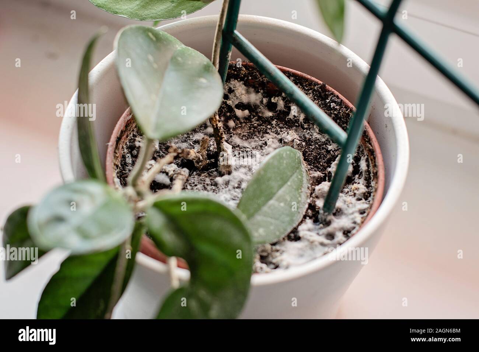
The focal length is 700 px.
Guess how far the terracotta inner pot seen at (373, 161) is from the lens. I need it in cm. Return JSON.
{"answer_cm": 30.4}
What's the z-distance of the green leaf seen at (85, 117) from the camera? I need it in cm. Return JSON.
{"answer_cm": 23.9}
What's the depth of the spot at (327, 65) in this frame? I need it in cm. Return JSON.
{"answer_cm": 33.3}
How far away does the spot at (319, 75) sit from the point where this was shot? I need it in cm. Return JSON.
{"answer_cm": 34.4}
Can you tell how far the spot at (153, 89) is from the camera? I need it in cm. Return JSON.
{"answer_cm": 24.6}
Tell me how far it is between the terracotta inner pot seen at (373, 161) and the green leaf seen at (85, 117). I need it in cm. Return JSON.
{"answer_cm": 12.9}
